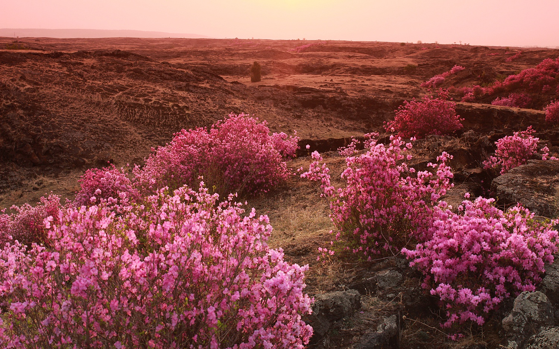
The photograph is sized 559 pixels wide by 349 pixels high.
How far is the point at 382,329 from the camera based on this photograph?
281 cm

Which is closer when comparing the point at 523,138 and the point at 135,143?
the point at 523,138

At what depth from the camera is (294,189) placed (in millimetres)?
8367

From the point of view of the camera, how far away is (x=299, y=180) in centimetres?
899

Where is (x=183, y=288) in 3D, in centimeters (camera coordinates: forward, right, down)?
(220, -58, 69)

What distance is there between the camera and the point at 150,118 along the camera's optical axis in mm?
15070

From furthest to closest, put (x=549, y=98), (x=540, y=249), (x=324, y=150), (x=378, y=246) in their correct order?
1. (x=549, y=98)
2. (x=324, y=150)
3. (x=378, y=246)
4. (x=540, y=249)

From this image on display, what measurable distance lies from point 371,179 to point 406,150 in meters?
5.13

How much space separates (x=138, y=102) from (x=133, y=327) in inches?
601

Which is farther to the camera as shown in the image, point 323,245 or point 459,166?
point 459,166

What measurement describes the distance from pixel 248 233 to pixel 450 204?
3.58 metres

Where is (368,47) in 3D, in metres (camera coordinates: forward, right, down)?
(51.06, 12.47, -17.78)

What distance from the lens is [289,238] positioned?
5.30 metres

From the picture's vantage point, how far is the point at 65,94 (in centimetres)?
1503

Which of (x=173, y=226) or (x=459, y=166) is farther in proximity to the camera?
(x=459, y=166)

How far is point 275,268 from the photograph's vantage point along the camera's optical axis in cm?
240

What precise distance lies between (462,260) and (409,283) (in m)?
0.52

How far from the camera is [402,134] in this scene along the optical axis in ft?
41.1

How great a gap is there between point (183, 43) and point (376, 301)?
8387cm

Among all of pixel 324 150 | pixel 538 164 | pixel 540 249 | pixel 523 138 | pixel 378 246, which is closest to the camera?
pixel 540 249

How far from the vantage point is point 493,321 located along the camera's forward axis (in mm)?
2861

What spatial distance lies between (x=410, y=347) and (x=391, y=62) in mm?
35049

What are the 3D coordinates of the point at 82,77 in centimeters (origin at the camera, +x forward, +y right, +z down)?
(1692, -914, -448)
